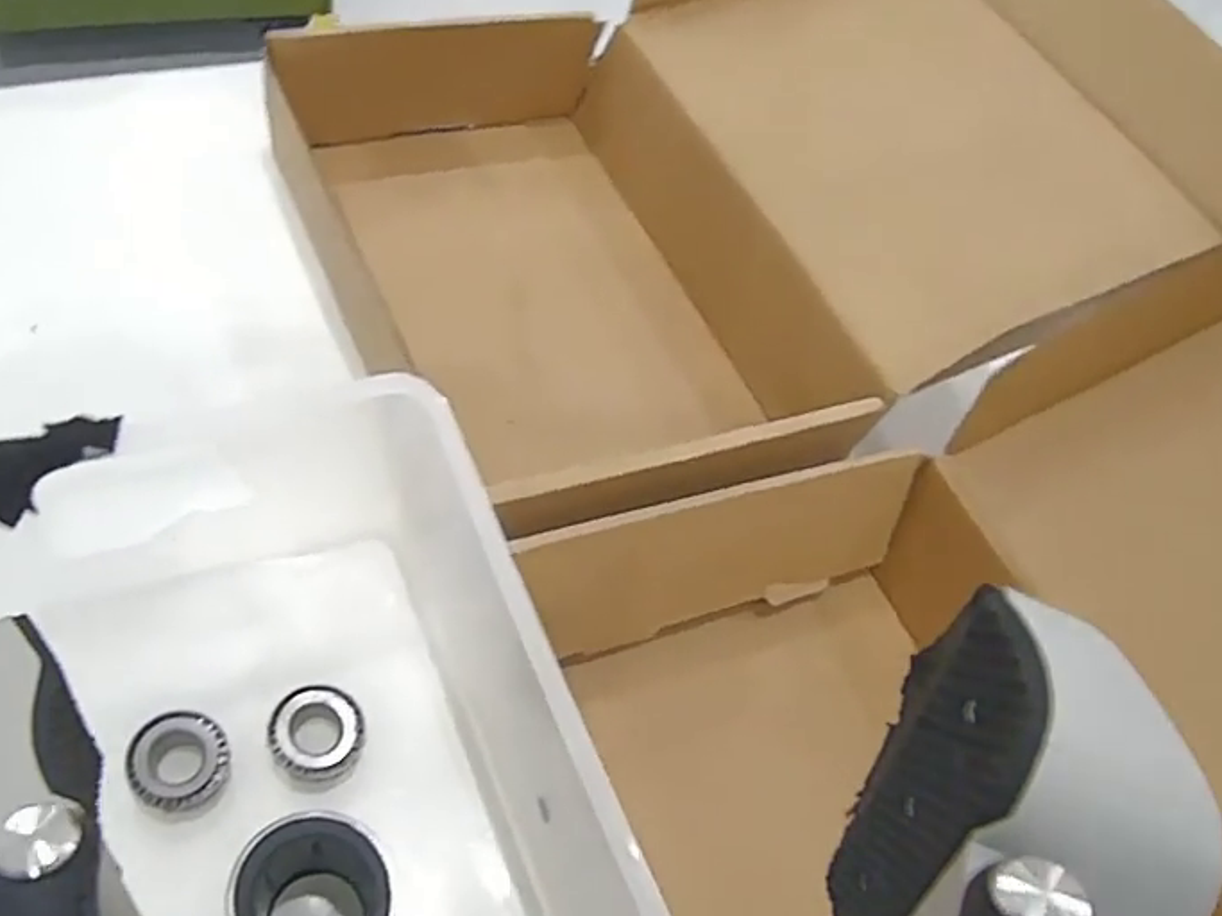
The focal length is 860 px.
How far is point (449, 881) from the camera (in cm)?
32.7
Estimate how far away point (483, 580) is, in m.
0.297
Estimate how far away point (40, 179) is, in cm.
46.8
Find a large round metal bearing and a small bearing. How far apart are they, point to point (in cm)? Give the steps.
Large round metal bearing: at (313, 877), depth ≈ 30.7 cm
Small bearing: at (178, 759), depth ≈ 33.0 cm
Difference across the image ≈ 6.9 cm
Depth difference = 33.0 - 30.7 = 2.3 cm
Straight-line distance = √(difference across the image² + depth difference²) = √(6.9² + 2.3²) = 7.3 cm
